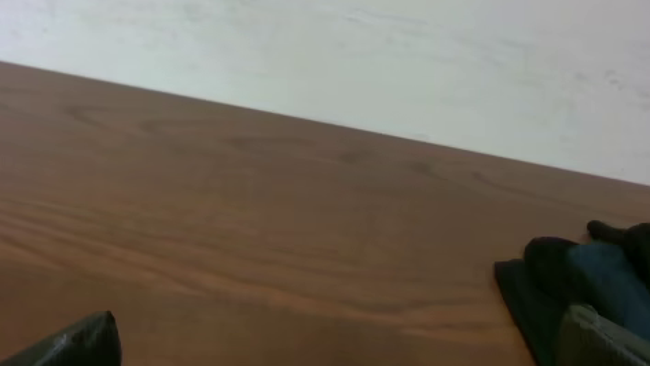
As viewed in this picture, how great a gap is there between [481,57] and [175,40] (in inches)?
15.20

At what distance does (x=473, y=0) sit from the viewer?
515mm

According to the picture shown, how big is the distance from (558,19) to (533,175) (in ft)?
0.63

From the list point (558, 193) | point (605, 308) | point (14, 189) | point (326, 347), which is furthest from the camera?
point (558, 193)

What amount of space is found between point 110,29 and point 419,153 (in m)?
0.43

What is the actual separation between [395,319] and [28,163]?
363mm

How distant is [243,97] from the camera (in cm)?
59.9

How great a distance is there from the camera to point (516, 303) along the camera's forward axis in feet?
1.17

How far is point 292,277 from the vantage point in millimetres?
349

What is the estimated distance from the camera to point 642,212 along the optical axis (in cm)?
53.8

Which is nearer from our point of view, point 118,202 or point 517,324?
point 517,324

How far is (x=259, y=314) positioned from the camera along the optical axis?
314 millimetres

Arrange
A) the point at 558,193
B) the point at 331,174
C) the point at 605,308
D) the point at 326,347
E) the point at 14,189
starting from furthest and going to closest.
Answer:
the point at 558,193, the point at 331,174, the point at 14,189, the point at 605,308, the point at 326,347

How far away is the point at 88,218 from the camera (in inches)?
14.52

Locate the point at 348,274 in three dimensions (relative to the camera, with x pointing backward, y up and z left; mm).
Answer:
(-362, -74, -19)

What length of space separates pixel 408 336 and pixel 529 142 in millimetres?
385

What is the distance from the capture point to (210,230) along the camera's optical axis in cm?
38.2

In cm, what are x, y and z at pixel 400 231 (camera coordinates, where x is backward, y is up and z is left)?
(-42.4, -4.7, -7.2)

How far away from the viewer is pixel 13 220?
351 millimetres

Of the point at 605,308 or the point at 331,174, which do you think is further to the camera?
the point at 331,174

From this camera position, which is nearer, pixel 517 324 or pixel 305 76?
pixel 517 324

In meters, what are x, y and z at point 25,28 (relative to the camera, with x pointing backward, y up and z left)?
(-0.583, 0.201, 0.389)

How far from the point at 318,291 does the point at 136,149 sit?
259 mm
